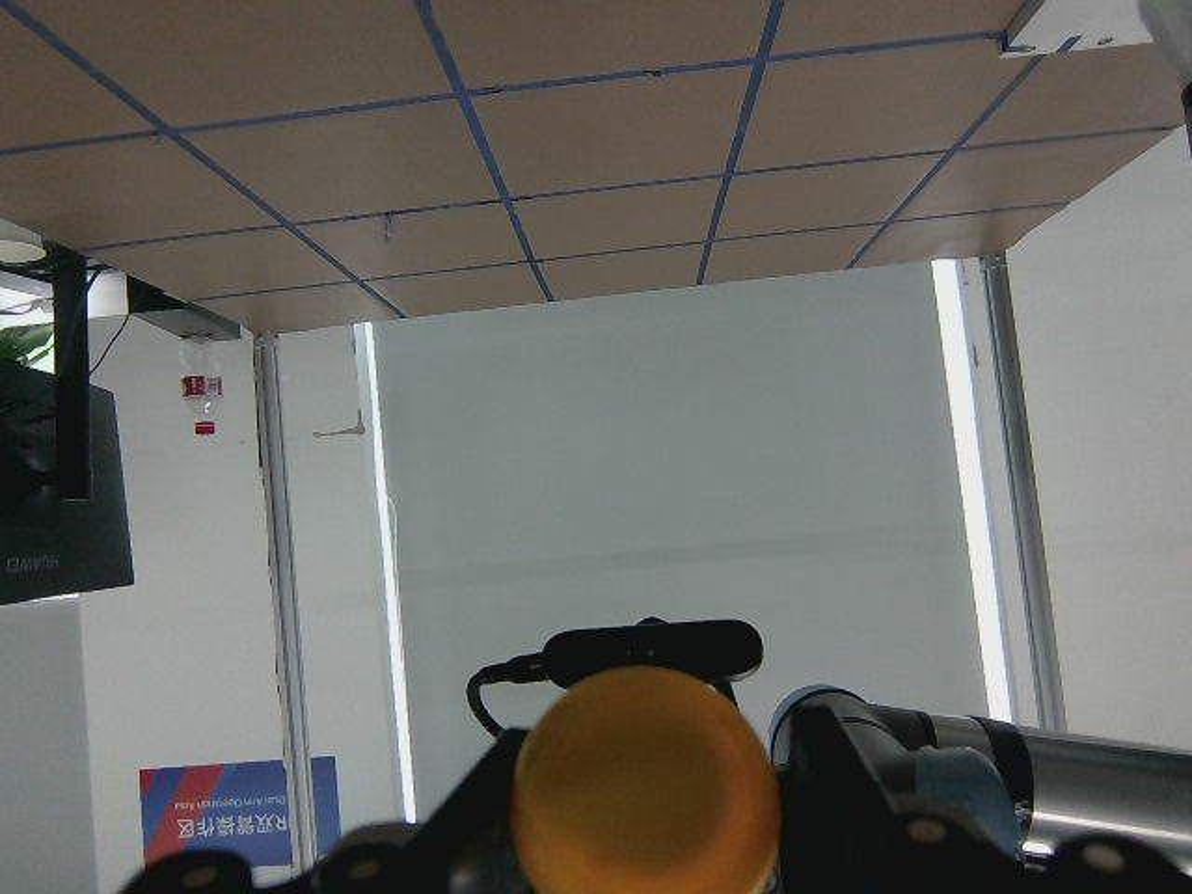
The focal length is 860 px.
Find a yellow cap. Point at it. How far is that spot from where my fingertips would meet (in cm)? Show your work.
Where the fingertips would meet: at (664, 765), depth ≈ 16.0 cm
Yellow cap: at (643, 781), depth ≈ 12.1 cm
Ahead = object depth − fingertip depth = 12.1 − 16.0 = -3.9 cm
Right of the fingertips ≈ -0.6 cm
Down from the fingertips ≈ -1.2 cm
Distance = √(ahead² + right² + down²) = √((-3.9)² + (-0.6)² + (-1.2)²) = 4.1 cm
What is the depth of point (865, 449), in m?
2.542
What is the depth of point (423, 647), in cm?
258.2
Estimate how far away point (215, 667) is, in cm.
258.2
